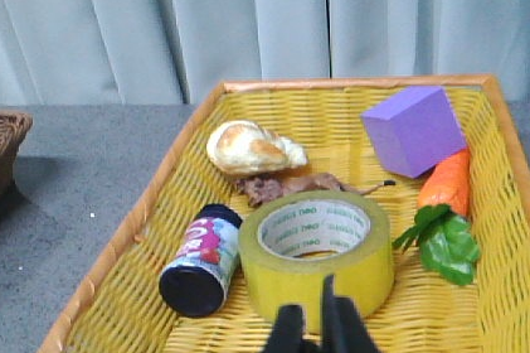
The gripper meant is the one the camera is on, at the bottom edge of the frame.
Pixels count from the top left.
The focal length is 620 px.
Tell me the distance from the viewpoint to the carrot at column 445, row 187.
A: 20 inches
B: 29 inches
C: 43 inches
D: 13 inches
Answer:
A
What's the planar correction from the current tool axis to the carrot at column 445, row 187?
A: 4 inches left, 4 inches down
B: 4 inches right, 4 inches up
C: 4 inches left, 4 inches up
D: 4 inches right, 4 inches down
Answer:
D
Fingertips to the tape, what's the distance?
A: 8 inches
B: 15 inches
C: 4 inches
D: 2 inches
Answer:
B
